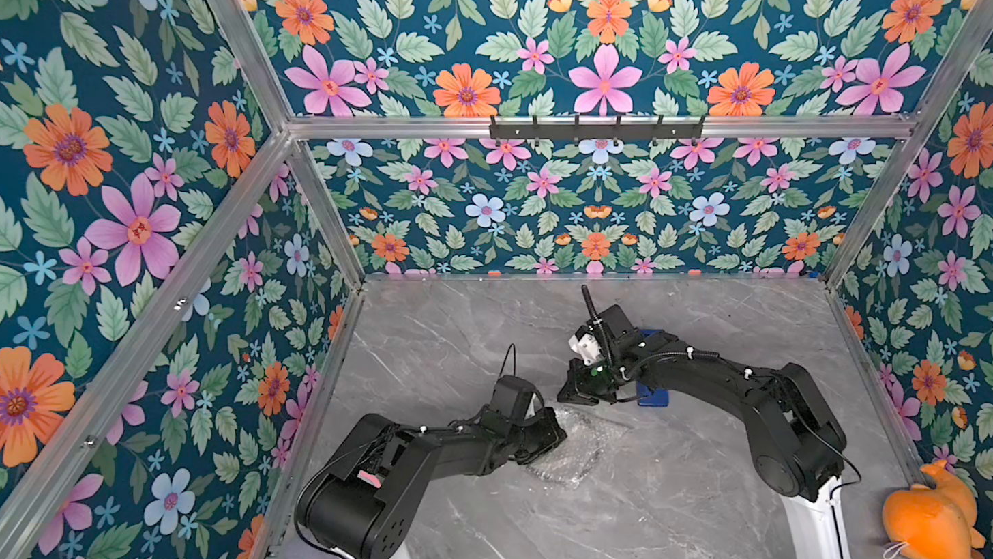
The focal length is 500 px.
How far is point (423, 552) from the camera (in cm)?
83.2
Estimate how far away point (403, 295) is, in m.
1.199
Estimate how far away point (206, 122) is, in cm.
77.4
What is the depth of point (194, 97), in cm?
75.0
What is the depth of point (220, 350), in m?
0.813
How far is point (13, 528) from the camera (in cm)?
47.6
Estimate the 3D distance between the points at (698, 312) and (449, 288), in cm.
59.6
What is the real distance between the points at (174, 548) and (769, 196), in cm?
123.0
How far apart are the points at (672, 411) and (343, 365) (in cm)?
69.8
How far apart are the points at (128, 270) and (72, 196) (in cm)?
10.7
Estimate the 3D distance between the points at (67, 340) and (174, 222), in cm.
22.3
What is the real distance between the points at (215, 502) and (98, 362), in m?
0.313
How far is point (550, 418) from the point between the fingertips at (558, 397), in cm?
9.2
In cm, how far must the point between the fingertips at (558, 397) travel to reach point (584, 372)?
10.2
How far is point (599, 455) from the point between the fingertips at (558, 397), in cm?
12.9
